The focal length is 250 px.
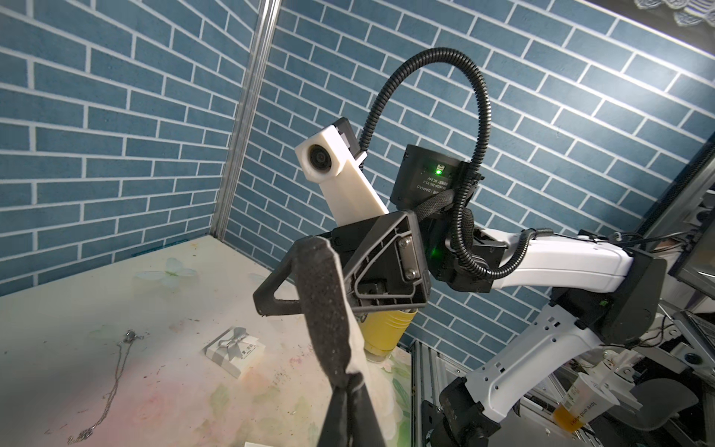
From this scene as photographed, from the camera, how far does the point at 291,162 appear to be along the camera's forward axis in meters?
0.734

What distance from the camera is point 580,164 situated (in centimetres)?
57.3

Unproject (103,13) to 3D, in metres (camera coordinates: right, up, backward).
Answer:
(-0.375, 0.325, -0.384)

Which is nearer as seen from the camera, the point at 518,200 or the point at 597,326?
the point at 597,326

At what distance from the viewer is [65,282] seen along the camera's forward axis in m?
0.454

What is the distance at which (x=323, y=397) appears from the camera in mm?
478

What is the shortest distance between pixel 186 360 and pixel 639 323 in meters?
0.671

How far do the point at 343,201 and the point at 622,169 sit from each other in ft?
2.376

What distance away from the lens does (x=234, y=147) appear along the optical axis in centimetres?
74.3

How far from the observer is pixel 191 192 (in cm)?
69.6

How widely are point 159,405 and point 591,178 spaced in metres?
0.926

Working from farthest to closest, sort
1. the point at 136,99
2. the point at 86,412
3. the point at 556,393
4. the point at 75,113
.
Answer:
the point at 556,393
the point at 136,99
the point at 75,113
the point at 86,412

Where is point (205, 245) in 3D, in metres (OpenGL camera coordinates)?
(-0.419, -0.015, -0.731)

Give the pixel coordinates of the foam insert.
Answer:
(324,301)

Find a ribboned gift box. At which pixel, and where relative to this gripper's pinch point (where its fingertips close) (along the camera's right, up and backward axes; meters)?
(234,350), offset (-0.212, -0.140, -0.368)

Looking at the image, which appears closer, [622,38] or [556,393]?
[622,38]

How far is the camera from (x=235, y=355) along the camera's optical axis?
456 millimetres

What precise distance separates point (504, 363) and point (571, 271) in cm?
18.0

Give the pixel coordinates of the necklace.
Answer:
[116,381]

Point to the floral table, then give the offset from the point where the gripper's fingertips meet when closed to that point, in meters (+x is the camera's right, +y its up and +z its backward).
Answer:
(57, 309), offset (-0.477, -0.055, -0.313)

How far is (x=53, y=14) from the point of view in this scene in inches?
13.37
